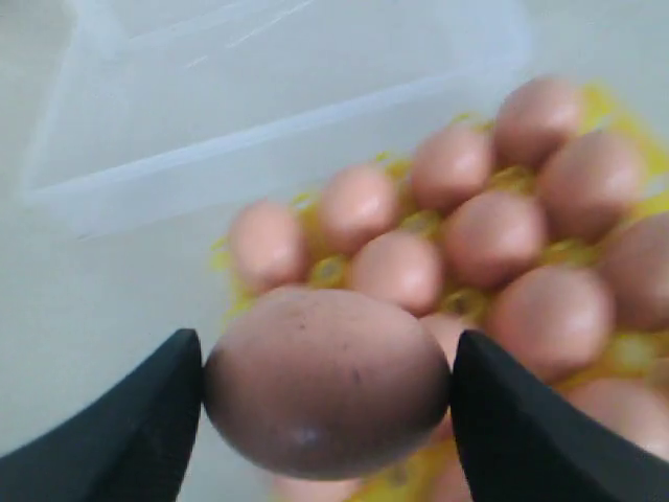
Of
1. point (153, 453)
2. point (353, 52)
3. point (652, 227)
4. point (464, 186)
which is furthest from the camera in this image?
point (353, 52)

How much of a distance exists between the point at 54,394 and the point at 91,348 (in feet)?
0.105

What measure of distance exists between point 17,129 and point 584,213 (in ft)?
1.630

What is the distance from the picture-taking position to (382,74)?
1.338ft

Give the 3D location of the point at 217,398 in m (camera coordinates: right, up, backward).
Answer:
(-0.023, -0.034, -0.105)

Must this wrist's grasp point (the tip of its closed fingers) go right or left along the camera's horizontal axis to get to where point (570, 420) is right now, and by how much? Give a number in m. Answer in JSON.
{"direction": "right", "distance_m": 0.038}

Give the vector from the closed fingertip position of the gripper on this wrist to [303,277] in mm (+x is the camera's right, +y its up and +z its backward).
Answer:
(-15, 6, -153)

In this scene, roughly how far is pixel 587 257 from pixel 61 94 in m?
0.389

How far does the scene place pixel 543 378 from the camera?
201 millimetres

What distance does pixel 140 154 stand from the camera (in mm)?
424

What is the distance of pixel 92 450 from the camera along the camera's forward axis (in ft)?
0.228

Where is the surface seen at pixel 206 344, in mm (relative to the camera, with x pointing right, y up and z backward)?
(-76, -69, -309)

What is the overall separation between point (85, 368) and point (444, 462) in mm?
227

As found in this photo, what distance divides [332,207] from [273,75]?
22.9 centimetres

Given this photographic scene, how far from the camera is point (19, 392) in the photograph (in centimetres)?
31.7

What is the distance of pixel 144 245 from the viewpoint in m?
0.367

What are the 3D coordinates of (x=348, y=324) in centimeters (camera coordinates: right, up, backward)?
(0.3, -1.9, -10.4)

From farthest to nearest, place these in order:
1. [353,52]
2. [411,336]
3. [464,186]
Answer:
[353,52] > [464,186] > [411,336]

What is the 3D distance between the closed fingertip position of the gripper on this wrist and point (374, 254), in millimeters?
116

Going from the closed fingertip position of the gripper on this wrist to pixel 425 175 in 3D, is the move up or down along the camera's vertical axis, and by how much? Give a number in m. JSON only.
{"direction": "up", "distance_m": 0.059}

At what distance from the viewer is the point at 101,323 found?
0.335 m

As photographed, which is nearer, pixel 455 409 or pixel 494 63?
pixel 455 409

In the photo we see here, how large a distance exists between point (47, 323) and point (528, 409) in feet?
1.126

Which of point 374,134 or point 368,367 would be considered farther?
point 374,134

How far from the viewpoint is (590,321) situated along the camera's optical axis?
199 mm

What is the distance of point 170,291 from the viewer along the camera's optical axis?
338 millimetres

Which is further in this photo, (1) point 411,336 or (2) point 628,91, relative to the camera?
(2) point 628,91
